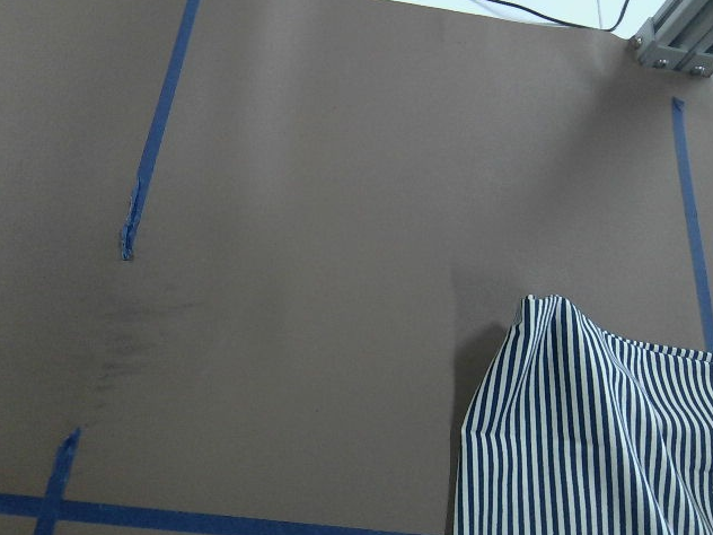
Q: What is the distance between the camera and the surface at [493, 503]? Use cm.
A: approx. 30.4 cm
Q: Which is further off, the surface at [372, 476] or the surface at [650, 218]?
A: the surface at [650, 218]
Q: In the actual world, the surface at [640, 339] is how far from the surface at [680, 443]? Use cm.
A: approx. 6.9 cm
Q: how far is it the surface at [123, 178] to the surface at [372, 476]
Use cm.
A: approx. 25.0 cm
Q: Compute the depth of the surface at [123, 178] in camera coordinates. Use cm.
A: approx. 35.3 cm
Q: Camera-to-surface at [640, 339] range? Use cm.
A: approx. 35.6 cm
